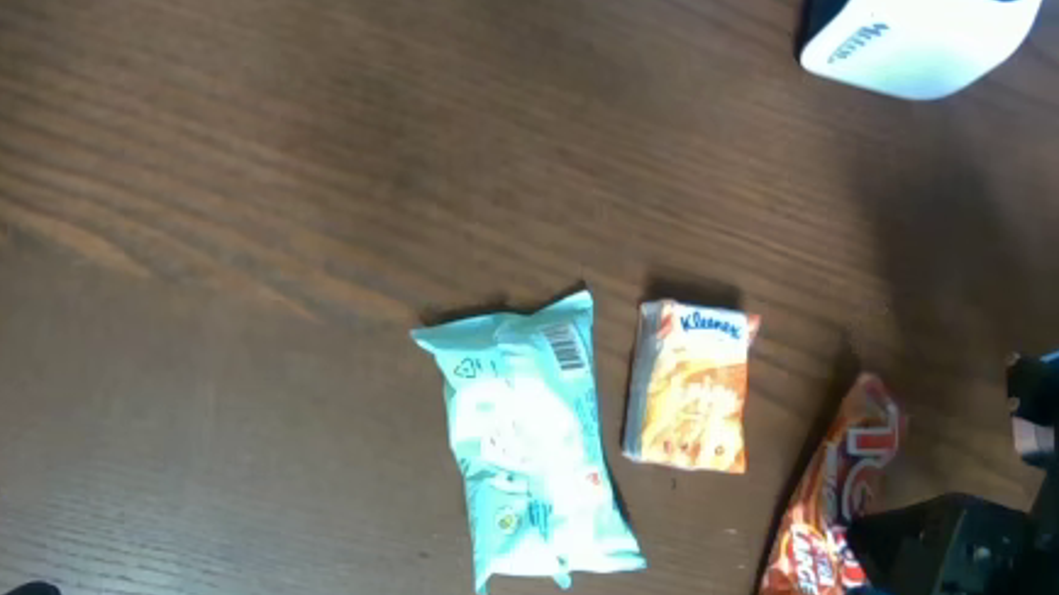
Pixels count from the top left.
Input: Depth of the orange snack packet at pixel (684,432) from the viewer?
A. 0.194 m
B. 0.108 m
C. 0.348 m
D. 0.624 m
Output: C
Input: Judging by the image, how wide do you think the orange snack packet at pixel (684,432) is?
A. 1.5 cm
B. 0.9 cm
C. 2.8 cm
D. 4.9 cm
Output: D
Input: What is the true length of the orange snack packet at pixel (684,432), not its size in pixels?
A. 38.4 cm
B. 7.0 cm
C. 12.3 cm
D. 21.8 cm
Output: B
